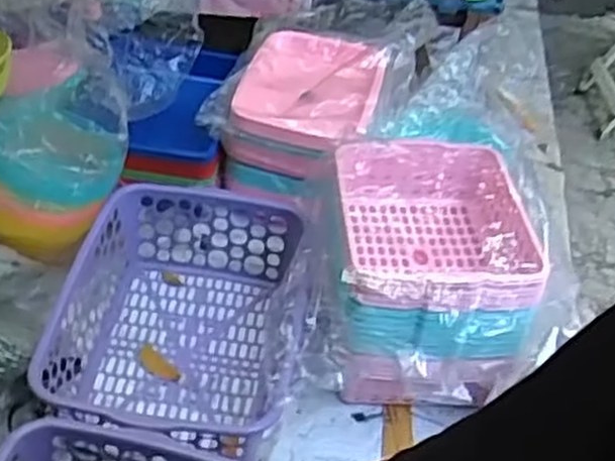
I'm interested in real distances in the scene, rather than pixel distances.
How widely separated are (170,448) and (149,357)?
0.297m

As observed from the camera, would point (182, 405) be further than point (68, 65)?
No

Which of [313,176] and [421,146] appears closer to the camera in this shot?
[421,146]

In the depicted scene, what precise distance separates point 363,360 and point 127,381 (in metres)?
0.335

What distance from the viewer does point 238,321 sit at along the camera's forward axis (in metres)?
1.213

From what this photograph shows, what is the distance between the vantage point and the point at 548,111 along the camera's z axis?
7.891 feet

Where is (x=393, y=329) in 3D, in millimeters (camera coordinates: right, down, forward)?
(100, 118, 972)

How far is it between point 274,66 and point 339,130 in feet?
0.704

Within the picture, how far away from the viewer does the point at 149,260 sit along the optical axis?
1264mm

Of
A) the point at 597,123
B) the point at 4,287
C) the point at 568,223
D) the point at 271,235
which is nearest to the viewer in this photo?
the point at 4,287

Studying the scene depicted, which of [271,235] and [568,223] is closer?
[271,235]

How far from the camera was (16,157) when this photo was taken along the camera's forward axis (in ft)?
3.603

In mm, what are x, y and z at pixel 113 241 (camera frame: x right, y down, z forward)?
(-294, 16, 1199)

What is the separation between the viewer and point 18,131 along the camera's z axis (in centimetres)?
114.5

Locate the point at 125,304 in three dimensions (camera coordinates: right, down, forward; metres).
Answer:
(-0.279, 0.112, 1.211)

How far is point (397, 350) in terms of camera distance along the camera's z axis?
0.990 meters

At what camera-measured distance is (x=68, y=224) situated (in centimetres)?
118.8

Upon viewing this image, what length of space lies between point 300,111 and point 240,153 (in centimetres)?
11.2

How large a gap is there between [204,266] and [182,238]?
57 mm

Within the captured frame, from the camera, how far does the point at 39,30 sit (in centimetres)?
121.9

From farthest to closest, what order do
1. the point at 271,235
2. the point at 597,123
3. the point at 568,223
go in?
1. the point at 597,123
2. the point at 568,223
3. the point at 271,235

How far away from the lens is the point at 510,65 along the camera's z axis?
4.886 feet

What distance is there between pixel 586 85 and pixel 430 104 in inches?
53.34
